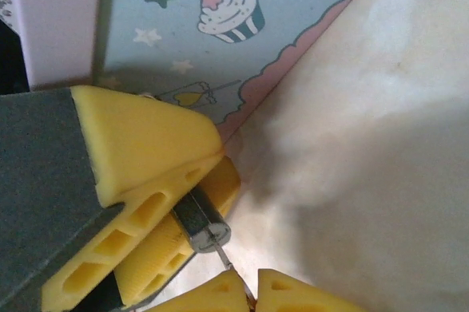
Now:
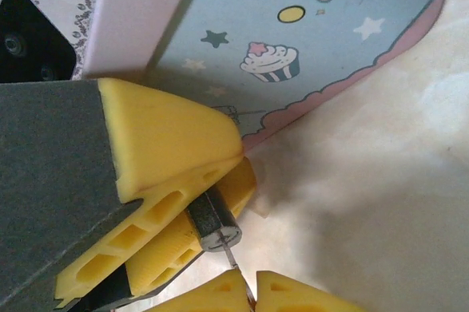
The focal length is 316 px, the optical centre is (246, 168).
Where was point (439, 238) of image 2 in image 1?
[400, 155]
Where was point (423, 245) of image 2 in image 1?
[388, 166]
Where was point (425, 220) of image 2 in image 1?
[386, 142]
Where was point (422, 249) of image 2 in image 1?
[387, 171]
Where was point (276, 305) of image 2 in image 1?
on the gripper
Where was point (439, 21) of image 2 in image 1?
out of view
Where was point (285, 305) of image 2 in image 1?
on the gripper
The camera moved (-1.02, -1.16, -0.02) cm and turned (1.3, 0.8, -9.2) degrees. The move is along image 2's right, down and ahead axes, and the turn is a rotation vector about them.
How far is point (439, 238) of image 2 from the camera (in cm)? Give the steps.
Match in image 1: (400, 155)
Lens distortion: small
Without the rotation = (400, 155) rotated by (-1.3, -0.8, 9.2) degrees = (394, 186)
Disparity in y = 186 − 238 = -52 px
Pixels from centre = 186 − 168 = 18 px
Depth = (focal length × move down − pixels from centre × move ahead) ÷ disparity = (316 × (-1.16) − 18 × (-0.02)) ÷ (-52) = (-366.56 − (-0.36)) ÷ (-52) = -366.2 ÷ (-52) = 7.0 cm
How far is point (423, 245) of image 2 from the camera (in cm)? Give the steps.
Match in image 1: (388, 166)
Lens distortion: small
Without the rotation = (388, 166) rotated by (-1.3, -0.8, 9.2) degrees = (381, 195)
Disparity in y = 195 − 245 = -50 px
Pixels from centre = 195 − 168 = 27 px
Depth = (focal length × move down − pixels from centre × move ahead) ÷ disparity = (316 × (-1.16) − 27 × (-0.02)) ÷ (-50) = (-366.56 − (-0.54)) ÷ (-50) = -366.02 ÷ (-50) = 7.3 cm
